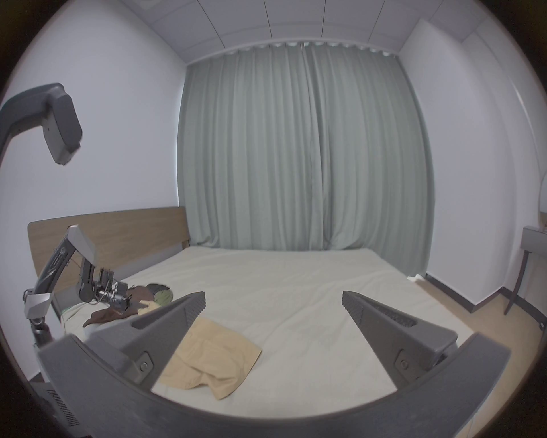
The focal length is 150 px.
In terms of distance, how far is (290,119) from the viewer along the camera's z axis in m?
1.27

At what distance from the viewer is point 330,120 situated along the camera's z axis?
3.954 feet

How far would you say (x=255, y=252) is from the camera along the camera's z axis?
141.8 cm

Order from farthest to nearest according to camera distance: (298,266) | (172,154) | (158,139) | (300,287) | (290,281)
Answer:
(172,154)
(158,139)
(298,266)
(290,281)
(300,287)

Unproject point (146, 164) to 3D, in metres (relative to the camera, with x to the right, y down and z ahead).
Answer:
(-1.200, -0.517, 1.081)

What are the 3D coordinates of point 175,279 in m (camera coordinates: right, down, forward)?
(-0.654, 0.402, 0.840)

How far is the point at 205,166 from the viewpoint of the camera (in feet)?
4.79

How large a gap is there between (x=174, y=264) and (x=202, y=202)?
705 mm

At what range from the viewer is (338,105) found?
115.2cm

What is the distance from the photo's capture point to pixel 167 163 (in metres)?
1.35

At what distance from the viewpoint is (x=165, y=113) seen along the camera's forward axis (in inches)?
47.16

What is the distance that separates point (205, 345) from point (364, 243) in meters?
1.50

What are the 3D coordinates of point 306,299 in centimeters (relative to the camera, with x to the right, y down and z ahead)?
(16.7, 39.9, 67.4)

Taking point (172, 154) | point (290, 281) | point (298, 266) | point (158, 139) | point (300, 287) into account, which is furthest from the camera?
point (172, 154)

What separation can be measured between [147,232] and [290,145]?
5.001ft

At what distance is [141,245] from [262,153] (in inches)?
53.73

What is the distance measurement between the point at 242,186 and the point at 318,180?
0.74 metres

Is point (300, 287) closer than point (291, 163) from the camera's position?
Yes

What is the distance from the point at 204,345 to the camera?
344 mm

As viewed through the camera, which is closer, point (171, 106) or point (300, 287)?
point (300, 287)

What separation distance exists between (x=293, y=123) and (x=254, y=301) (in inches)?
58.32

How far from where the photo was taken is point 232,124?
4.402 feet

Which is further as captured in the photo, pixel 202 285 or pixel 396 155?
pixel 396 155
